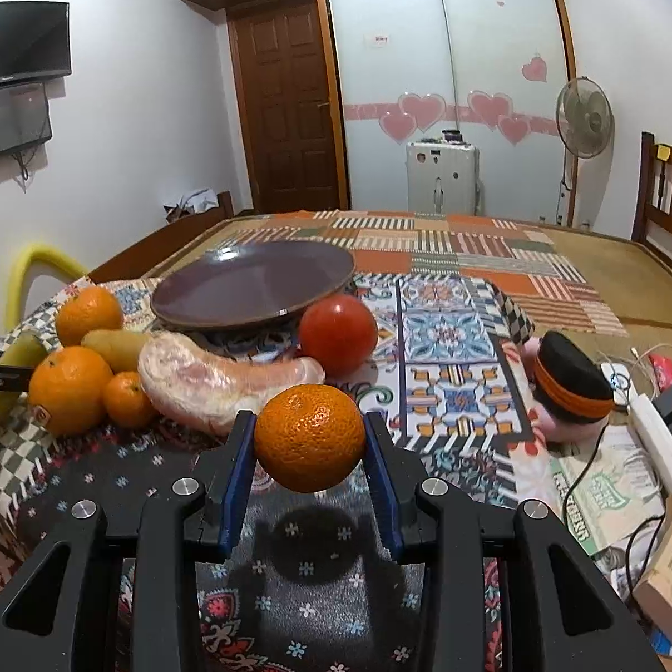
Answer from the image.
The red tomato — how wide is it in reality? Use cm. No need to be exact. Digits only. 5
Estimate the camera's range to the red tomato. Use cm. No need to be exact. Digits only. 19
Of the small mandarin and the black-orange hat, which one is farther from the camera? black-orange hat
